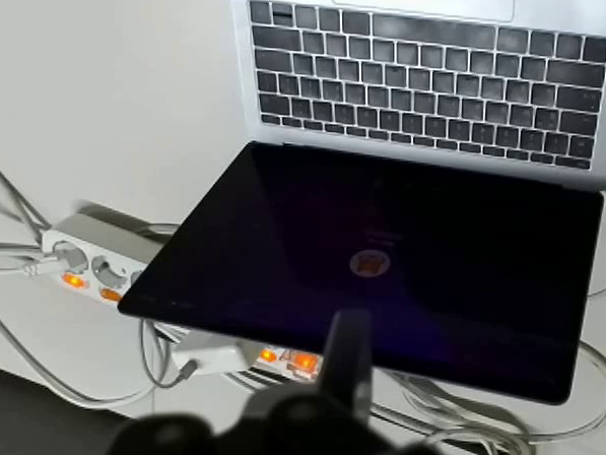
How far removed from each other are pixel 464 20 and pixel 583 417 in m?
0.40

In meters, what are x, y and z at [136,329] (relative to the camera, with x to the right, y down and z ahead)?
(-0.181, 0.115, 0.870)

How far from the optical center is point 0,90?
29.95 inches

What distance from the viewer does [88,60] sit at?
0.70 meters

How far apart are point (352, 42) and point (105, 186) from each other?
1.038 feet

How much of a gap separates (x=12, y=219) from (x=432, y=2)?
1.732 feet

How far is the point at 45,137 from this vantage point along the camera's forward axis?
0.77m

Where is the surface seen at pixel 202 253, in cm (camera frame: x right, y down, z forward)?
(-7.0, 1.9, 55.7)

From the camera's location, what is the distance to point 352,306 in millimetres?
495

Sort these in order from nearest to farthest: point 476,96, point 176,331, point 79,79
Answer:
point 476,96
point 79,79
point 176,331

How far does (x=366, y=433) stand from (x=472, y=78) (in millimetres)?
479

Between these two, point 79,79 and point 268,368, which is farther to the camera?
point 268,368

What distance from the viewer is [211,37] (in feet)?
2.08

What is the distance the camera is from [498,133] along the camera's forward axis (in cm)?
56.1

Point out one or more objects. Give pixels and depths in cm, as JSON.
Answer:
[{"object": "MacBook", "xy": [431, 130], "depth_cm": 58.4}, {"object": "power strip", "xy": [90, 249], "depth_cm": 76.1}]

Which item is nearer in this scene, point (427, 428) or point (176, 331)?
point (427, 428)

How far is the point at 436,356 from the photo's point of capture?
0.45 m

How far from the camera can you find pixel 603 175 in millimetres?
541
